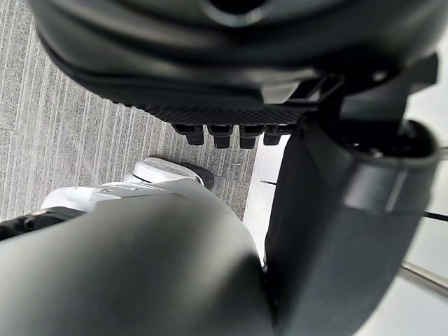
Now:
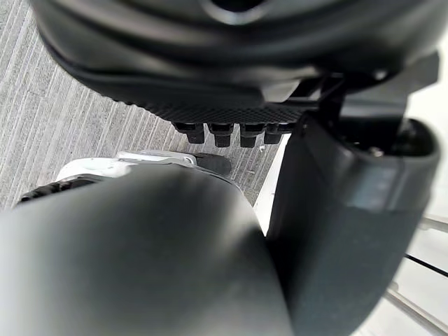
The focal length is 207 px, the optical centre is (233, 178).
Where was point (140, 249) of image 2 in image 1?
out of view
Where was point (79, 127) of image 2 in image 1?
[54, 154]
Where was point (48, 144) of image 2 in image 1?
[27, 177]
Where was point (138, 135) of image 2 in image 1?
[114, 149]
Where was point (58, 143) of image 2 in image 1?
[36, 173]
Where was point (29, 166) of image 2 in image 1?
[12, 203]
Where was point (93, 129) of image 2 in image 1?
[68, 152]
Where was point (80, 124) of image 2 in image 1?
[54, 150]
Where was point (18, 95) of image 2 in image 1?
out of view
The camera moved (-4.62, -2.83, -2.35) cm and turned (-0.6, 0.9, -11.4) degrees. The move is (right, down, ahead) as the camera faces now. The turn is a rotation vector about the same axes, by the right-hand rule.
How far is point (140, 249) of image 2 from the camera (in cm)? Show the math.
In image 1: out of view, so can't triangulate
Depth: about 6.4 cm
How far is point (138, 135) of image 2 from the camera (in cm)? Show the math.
In image 1: (114, 149)
Lens distortion: small
With the camera's turn undone = (114, 149) rotated by (0.6, -0.9, 11.4) degrees = (118, 123)
Disparity in x = 118 - 138 = -20 px
Pixels from centre = 118 - 233 = -115 px
Depth = (focal length * move right - pixels from centre * move ahead) / disparity = (207 * (-4.62) - (-115) * (-2.35)) / (-20) = (-956.34 - 270.25) / (-20) = -1226.59 / (-20) = 61.3 cm
